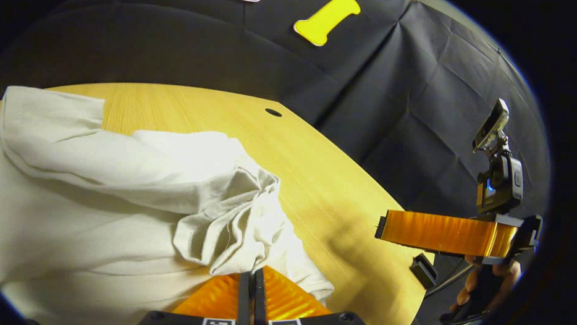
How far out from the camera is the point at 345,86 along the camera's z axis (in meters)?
0.707

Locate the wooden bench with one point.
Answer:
(329, 195)

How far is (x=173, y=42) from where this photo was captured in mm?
303

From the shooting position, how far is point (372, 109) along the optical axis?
70.8 cm

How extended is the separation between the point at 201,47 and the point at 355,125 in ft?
2.014

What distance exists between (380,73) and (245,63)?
51.6cm

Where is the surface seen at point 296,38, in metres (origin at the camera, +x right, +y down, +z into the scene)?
(0.041, -0.391, 0.450)

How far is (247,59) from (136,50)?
0.915 feet

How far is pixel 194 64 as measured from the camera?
383mm

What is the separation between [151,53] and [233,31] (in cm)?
19.6

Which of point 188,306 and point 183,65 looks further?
point 183,65

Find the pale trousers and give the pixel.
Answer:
[107,214]

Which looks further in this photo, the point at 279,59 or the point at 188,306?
the point at 279,59

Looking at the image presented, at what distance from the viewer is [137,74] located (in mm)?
313

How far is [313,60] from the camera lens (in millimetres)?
540

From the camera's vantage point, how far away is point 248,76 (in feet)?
1.624

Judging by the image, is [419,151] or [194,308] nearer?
[194,308]

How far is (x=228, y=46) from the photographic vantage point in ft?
1.281

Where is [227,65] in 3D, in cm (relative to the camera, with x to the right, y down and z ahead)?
(-14.4, -28.9, 43.5)
